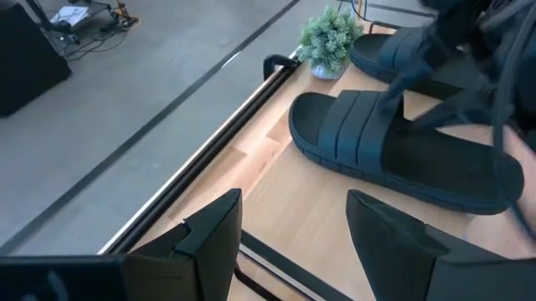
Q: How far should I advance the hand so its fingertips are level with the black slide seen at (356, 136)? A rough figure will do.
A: about 16 cm
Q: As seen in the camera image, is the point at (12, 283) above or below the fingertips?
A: below
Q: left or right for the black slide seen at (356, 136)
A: right
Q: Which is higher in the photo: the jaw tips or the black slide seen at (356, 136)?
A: the black slide seen at (356, 136)
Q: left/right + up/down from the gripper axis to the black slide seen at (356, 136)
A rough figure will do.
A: right 7 cm / down 2 cm
